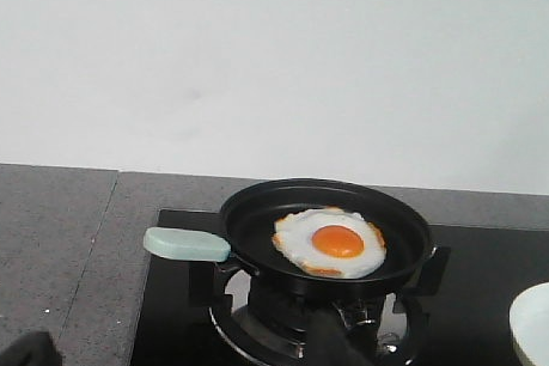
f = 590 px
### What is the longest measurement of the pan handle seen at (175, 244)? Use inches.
It measures roughly 2.4 inches.

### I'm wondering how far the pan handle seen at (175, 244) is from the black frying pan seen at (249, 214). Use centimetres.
About 13.8 centimetres, straight-line.

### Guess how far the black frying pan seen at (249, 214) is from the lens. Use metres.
Estimated at 0.499 metres.

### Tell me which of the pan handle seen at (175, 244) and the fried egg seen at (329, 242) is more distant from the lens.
I think the fried egg.

